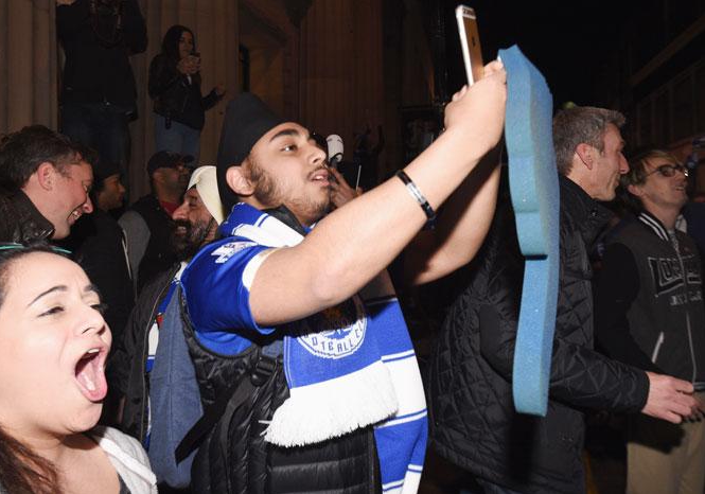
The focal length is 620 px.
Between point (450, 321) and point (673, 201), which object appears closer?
point (450, 321)

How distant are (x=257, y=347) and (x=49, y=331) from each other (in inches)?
23.6

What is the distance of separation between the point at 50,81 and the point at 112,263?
1.72 metres

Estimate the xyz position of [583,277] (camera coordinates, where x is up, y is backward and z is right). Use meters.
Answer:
(-0.12, -2.39, 0.88)

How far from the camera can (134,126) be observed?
22.0 feet

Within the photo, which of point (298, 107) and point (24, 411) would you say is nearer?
point (24, 411)

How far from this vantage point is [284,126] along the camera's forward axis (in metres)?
2.15

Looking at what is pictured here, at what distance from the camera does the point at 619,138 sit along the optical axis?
3080 millimetres

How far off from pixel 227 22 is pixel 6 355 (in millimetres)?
6962

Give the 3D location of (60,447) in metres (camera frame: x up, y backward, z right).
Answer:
(-0.50, -1.57, -0.73)

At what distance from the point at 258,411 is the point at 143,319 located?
51.8 inches

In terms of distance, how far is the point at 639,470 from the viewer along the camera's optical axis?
11.5 ft

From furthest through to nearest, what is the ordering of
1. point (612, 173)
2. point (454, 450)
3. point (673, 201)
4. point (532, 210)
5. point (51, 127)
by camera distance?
point (51, 127) > point (673, 201) > point (612, 173) > point (454, 450) > point (532, 210)

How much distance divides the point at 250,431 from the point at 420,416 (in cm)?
60

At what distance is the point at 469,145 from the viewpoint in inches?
51.8

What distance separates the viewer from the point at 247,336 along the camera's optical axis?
5.97ft

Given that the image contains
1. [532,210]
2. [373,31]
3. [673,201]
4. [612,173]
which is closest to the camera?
[532,210]

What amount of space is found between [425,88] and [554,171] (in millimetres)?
36140

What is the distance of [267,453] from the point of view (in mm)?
1794

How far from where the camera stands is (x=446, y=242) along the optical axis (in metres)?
2.19

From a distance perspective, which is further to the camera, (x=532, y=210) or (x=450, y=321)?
(x=450, y=321)

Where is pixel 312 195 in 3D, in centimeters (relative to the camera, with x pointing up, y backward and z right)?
(17, -204, -13)

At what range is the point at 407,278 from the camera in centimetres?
241
